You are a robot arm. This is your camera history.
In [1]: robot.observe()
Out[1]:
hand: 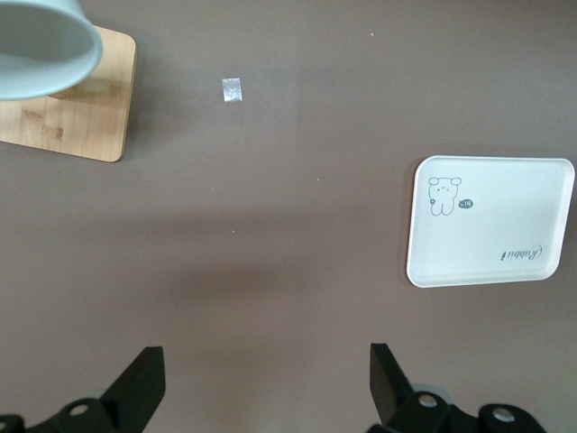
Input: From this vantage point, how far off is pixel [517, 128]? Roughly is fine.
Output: 22 in
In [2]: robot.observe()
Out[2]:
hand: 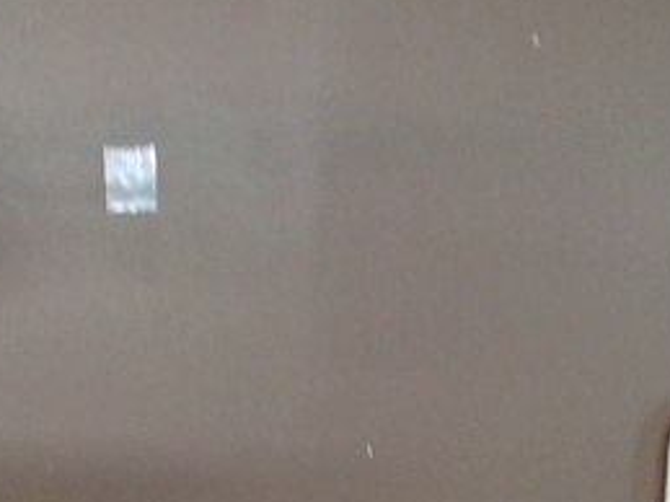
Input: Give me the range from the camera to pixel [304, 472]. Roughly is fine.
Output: 19 in
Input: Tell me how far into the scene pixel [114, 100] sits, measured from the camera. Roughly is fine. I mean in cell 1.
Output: 17 in
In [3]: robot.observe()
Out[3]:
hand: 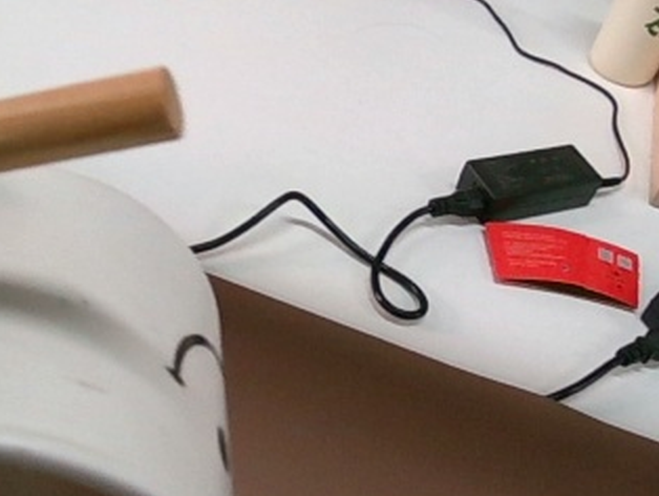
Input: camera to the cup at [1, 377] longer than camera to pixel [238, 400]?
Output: Nope
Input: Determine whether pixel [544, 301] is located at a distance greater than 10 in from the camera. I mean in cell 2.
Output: Yep
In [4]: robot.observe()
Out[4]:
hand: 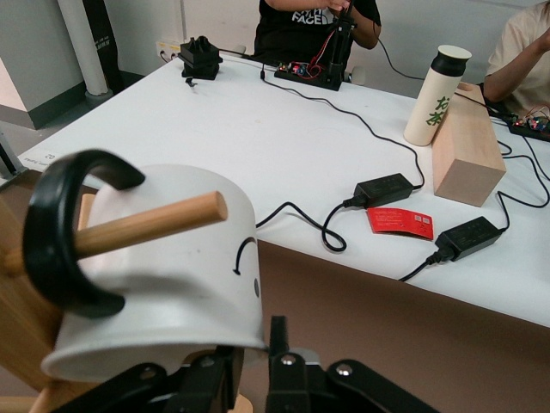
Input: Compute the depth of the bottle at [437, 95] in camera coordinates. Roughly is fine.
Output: 28 in
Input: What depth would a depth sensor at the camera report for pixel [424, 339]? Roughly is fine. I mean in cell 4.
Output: 17 in
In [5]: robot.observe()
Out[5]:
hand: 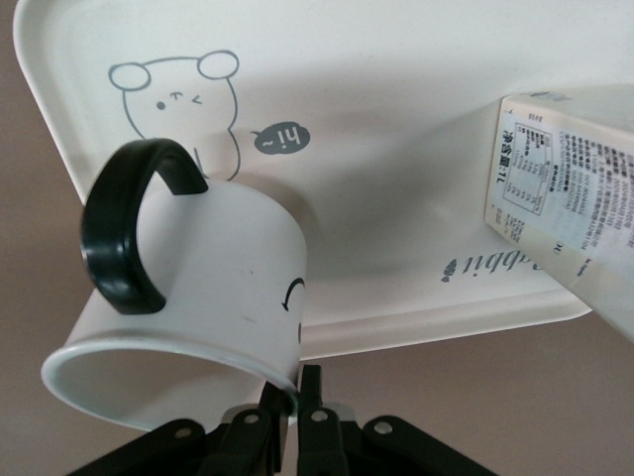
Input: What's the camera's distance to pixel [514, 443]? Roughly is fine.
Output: 13 in
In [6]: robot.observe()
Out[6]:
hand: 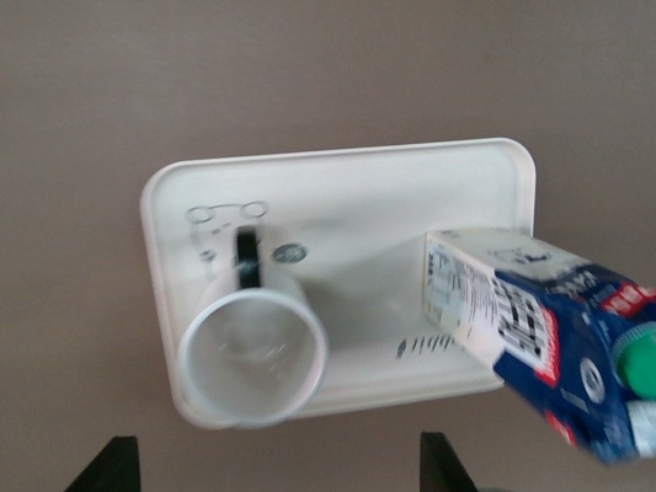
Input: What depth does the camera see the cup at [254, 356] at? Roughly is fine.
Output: 15 in
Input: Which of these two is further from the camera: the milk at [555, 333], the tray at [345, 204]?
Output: The tray
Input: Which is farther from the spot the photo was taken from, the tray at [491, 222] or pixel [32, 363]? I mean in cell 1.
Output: The tray at [491, 222]
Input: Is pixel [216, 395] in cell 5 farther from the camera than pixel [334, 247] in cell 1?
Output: Nope
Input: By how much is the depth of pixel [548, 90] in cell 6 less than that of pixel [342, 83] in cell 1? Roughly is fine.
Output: 4 in
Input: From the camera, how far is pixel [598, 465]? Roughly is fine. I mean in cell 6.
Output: 19 in
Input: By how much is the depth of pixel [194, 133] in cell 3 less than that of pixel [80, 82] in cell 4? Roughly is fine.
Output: 54 in
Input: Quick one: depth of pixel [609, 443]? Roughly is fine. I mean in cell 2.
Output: 21 in
